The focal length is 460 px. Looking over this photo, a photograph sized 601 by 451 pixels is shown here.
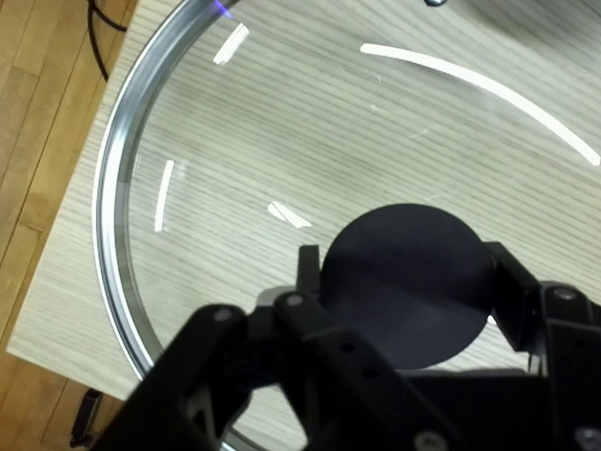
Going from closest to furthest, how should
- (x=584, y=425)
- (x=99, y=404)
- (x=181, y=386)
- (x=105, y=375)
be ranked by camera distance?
1. (x=584, y=425)
2. (x=181, y=386)
3. (x=105, y=375)
4. (x=99, y=404)

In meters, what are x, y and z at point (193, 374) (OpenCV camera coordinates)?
(-0.022, 0.031, 0.095)

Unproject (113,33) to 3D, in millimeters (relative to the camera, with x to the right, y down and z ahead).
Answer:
(-381, -392, 943)

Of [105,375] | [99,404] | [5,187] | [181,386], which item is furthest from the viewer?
[99,404]

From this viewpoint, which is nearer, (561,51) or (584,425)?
(584,425)

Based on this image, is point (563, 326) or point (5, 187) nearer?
point (563, 326)

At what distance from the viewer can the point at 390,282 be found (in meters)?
0.147

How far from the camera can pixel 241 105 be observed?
10.40 inches

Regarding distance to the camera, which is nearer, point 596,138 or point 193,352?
point 193,352

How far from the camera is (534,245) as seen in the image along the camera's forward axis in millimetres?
272

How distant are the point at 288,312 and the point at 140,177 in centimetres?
19.0

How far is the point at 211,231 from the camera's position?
0.277 metres

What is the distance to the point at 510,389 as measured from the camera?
0.089 meters

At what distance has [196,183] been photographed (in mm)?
273

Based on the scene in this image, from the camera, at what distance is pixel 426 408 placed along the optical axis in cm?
7.5

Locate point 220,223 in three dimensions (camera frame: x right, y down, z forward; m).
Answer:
(-0.048, -0.001, 0.276)

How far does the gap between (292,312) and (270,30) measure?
195 millimetres

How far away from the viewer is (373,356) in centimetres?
8.9

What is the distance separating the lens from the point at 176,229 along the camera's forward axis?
0.278m

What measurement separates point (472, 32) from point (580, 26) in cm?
6.0

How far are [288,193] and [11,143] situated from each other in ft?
3.137

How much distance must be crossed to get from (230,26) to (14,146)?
935 millimetres

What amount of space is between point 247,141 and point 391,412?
0.703 ft
